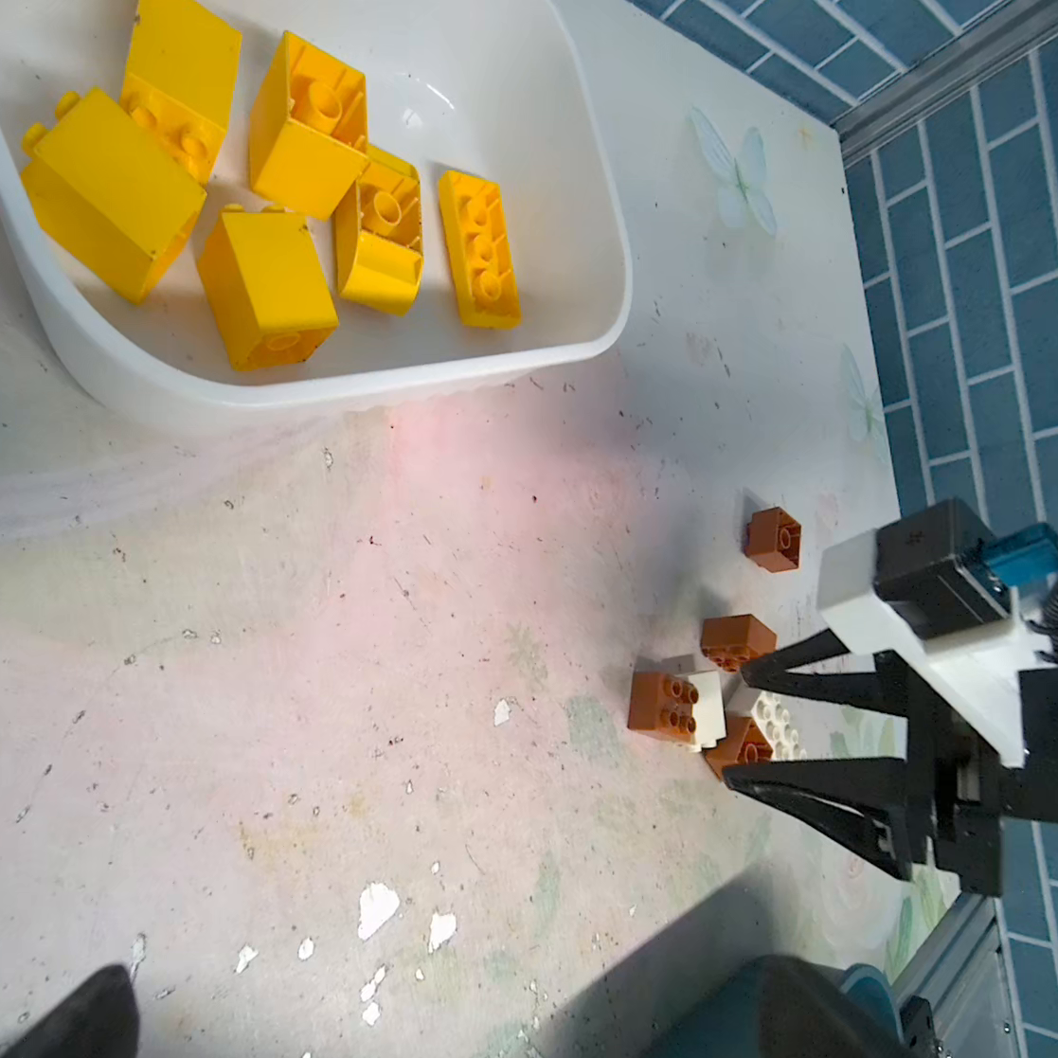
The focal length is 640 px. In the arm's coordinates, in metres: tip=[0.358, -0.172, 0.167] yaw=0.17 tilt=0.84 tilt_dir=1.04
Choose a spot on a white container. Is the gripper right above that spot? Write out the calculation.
White container: at (479, 100)
Going straight down, the gripper lands at: (170, 838)
Offset right in the picture: about 0.117 m
Offset up in the picture: about 0.314 m
Picture right, in the arm's axes = (cos(yaw), sin(yaw)) = (cos(0.17), sin(0.17)) = (0.986, 0.169)
Picture up, in the arm's axes = (-sin(yaw), cos(yaw)) = (-0.169, 0.986)
Move = offset right * picture right + offset up * picture up = 0.117 * (0.986, 0.169) + 0.314 * (-0.169, 0.986) = (0.062, 0.329) m
Goal = tip + move = (0.358, -0.172) + (0.062, 0.329) = (0.420, 0.157) m
Length of the move = sqrt(0.062^2 + 0.329^2) = 0.335 m
Lined up (within 0.02 m)? 0.335 >= 0.02, so no
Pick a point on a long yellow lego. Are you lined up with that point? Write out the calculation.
Long yellow lego: at (113, 195)
Going straight down, the gripper lands at: (170, 838)
Offset right in the picture: about -0.035 m
Offset up in the picture: about 0.186 m
Picture right, in the arm's axes = (cos(yaw), sin(yaw)) = (cos(0.17), sin(0.17)) = (0.986, 0.169)
Picture up, in the arm's axes = (-sin(yaw), cos(yaw)) = (-0.169, 0.986)
Move = offset right * picture right + offset up * picture up = -0.035 * (0.986, 0.169) + 0.186 * (-0.169, 0.986) = (-0.066, 0.177) m
Goal = tip + move = (0.358, -0.172) + (-0.066, 0.177) = (0.292, 0.005) m
Length of the move = sqrt((-0.066)^2 + 0.177^2) = 0.189 m
Lined up (within 0.02 m)? 0.189 >= 0.02, so no
